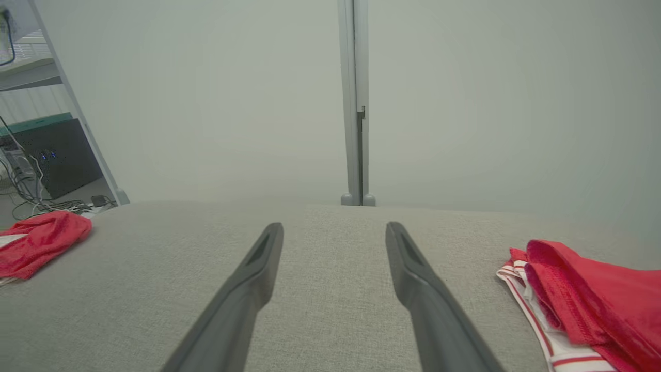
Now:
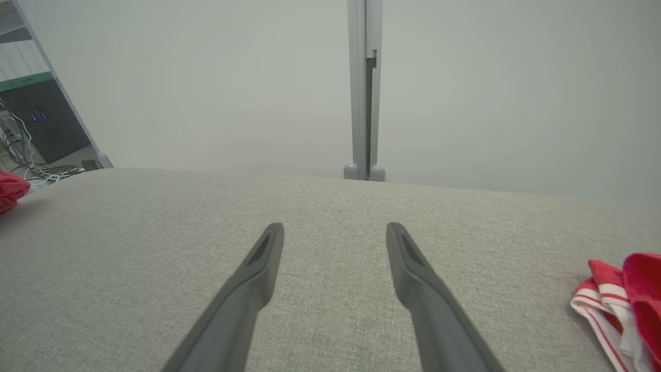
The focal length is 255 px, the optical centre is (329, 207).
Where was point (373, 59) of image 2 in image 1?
[362, 112]
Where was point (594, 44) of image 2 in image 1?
[528, 99]
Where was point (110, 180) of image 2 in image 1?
[154, 210]
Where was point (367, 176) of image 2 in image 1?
[361, 203]
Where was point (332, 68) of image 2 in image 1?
[330, 119]
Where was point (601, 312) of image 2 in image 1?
[514, 277]
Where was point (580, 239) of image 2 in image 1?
[511, 239]
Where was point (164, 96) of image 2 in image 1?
[185, 140]
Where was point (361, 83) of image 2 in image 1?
[353, 130]
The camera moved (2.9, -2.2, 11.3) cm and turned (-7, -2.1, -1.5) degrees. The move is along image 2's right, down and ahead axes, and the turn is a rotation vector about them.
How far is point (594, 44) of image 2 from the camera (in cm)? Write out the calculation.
Match in image 1: (528, 99)
Lens distortion: too large to triangulate
Depth by eye: about 41.5 cm
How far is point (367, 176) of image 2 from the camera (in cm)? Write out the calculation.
Match in image 1: (361, 203)
Lens distortion: small
With the camera's turn undone = (361, 203) rotated by (7, 2.1, 1.5) degrees = (371, 172)
Parallax in x = 371 - 367 = 4 px, too small to triangulate
Depth by eye: about 73.0 cm
